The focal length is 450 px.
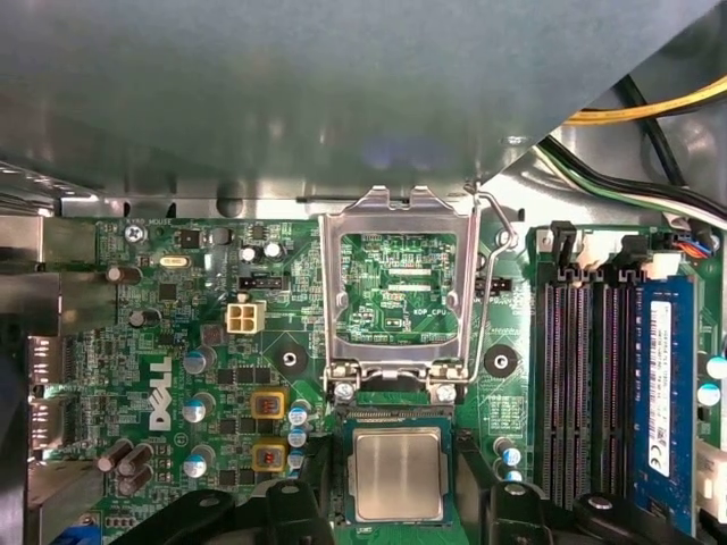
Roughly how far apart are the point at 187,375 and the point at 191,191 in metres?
0.07

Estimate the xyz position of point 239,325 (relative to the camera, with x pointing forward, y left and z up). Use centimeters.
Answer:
(15.3, 4.3, -1.6)

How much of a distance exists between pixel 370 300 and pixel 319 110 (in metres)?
0.09

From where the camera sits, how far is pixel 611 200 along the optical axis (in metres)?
0.17

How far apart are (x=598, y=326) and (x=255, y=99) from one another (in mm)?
138

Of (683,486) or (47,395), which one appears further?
(47,395)

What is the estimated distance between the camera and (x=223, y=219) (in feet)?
0.53

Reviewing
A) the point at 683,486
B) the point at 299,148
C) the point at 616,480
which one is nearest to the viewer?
the point at 299,148

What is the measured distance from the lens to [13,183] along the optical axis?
0.14m

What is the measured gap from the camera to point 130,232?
0.523 feet

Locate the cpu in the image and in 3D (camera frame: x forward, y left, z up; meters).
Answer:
(397, 475), at (0.152, -0.011, -0.067)

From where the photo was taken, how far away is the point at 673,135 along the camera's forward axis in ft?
0.56

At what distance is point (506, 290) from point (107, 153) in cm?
12.2

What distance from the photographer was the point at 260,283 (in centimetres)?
15.6

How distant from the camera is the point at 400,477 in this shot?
0.500ft

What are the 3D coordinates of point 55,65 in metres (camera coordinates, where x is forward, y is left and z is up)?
(0.062, 0.043, 0.030)

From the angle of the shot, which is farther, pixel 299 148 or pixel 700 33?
pixel 700 33

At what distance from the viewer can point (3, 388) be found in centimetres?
10.3
